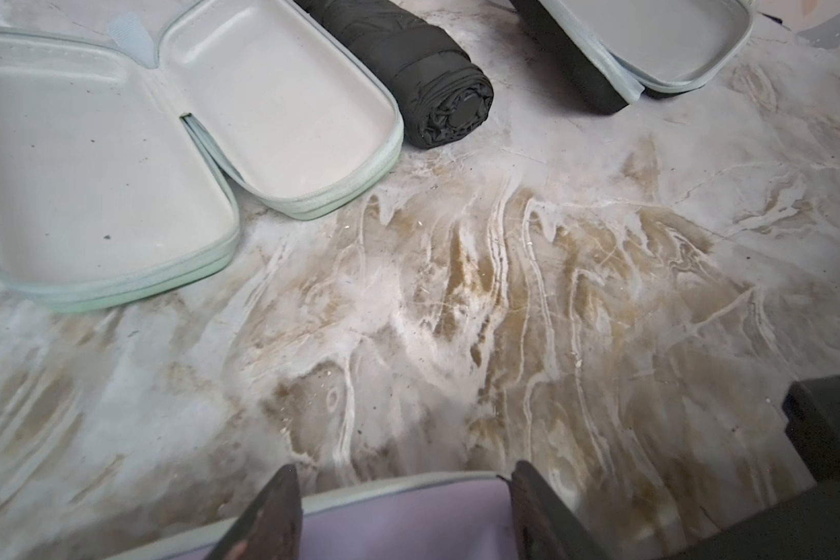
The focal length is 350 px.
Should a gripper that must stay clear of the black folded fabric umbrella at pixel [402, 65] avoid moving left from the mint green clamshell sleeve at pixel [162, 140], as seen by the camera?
No
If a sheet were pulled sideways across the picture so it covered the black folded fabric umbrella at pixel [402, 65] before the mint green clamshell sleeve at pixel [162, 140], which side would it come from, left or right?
Right
